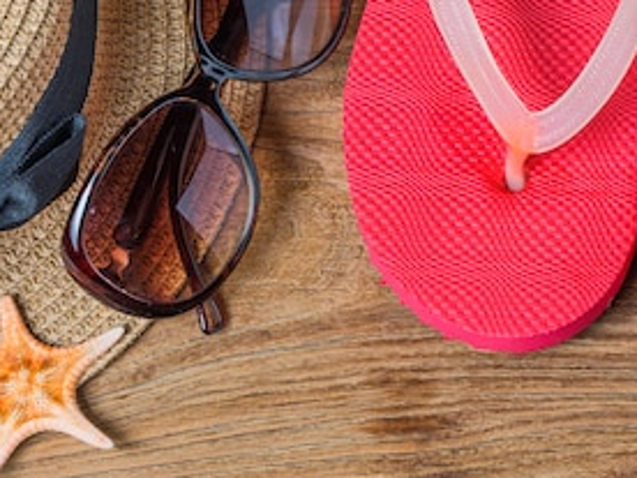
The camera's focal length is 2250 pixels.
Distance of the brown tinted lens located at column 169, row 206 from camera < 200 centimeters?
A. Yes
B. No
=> A
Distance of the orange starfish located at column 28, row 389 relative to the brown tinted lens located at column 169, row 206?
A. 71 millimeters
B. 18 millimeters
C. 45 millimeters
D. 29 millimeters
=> A
